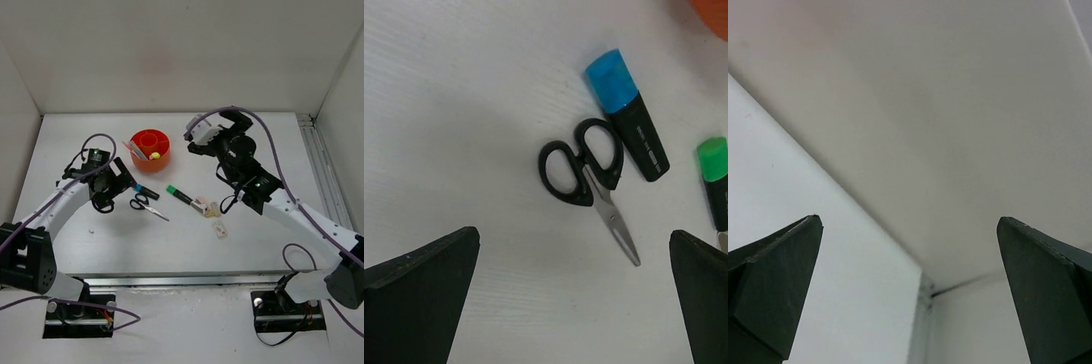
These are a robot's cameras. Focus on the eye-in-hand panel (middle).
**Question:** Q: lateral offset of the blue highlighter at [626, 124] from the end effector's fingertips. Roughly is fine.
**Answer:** right by 0.03 meters

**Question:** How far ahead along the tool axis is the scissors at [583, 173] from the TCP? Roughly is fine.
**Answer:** 0.08 meters

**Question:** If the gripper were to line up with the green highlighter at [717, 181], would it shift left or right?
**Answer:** right

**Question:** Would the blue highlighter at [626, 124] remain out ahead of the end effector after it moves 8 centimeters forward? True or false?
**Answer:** true

